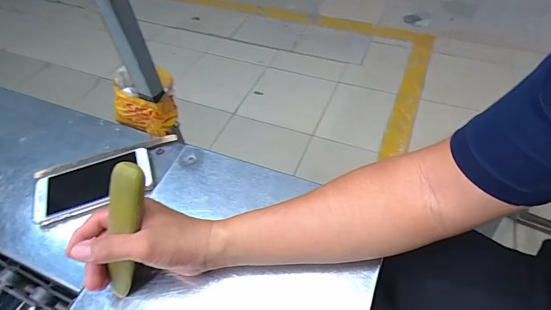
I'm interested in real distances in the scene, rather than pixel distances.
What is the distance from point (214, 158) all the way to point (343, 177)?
7.79 inches

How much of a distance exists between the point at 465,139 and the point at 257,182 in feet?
0.816

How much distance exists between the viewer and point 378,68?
1890 millimetres

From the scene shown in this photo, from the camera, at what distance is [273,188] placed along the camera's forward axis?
0.446 m

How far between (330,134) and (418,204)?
3.870 ft

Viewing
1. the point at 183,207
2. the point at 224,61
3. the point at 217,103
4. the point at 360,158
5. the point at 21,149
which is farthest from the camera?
the point at 224,61

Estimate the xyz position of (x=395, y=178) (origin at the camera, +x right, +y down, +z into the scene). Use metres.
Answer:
(0.118, 0.023, 0.337)

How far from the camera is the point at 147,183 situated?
1.516ft

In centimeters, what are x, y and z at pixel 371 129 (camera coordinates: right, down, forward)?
(43.1, -11.2, 153.1)

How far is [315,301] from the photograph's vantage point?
1.807 feet

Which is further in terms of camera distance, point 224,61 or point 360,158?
point 224,61

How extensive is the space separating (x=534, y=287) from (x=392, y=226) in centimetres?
16.8

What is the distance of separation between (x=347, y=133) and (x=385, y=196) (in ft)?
3.935

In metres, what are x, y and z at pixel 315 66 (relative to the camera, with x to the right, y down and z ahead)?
(0.212, -0.467, 1.815)

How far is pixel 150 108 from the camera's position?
0.542 m

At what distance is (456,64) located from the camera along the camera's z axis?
5.824ft

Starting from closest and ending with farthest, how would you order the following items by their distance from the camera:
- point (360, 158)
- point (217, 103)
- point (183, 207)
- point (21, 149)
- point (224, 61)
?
point (183, 207)
point (21, 149)
point (360, 158)
point (217, 103)
point (224, 61)

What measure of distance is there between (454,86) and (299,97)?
85.2 cm

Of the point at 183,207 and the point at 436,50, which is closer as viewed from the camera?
the point at 183,207

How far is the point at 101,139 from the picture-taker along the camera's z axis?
526mm

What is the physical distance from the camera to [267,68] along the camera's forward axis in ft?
6.015

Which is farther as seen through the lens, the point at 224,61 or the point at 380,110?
the point at 224,61

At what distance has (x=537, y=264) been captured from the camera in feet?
1.233
